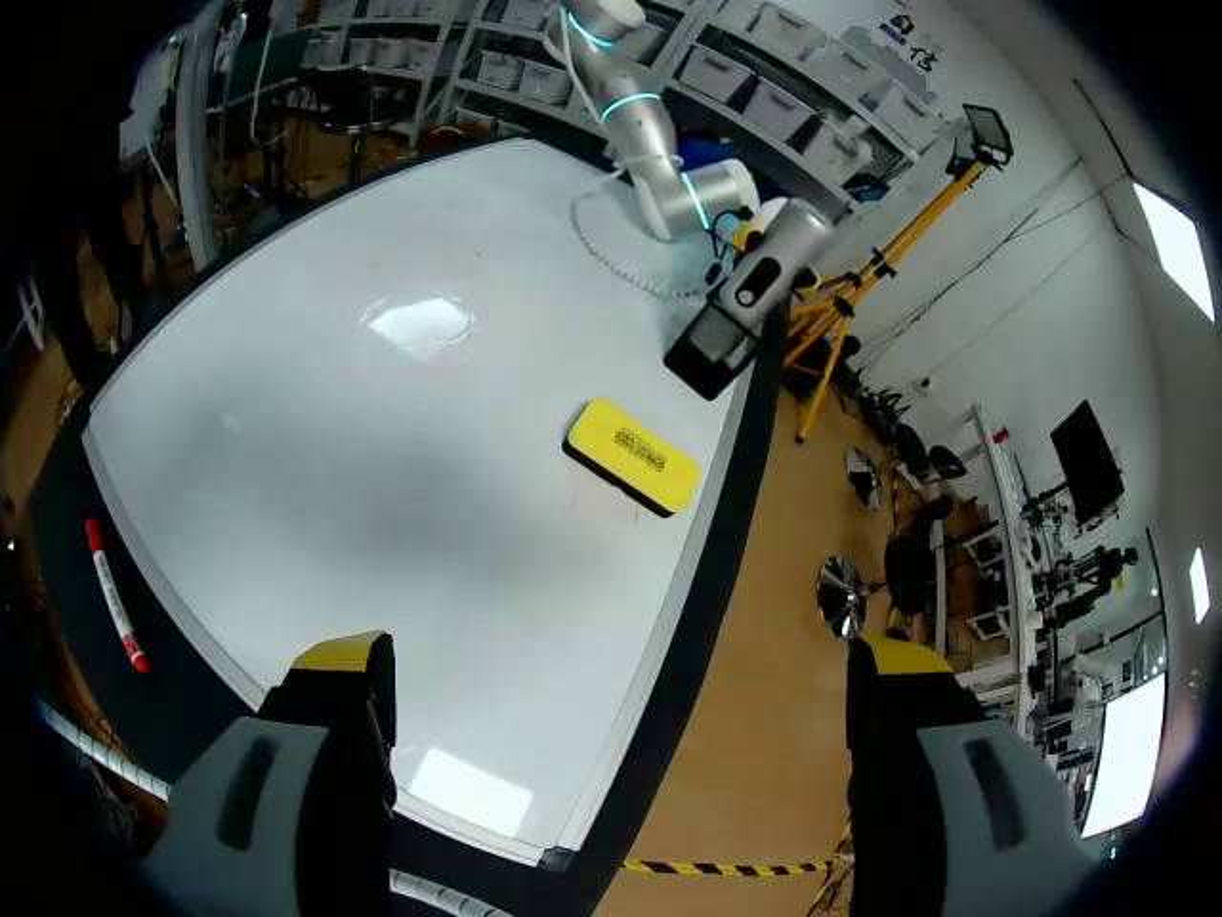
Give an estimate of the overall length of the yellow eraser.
11 centimetres

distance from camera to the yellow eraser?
31 centimetres

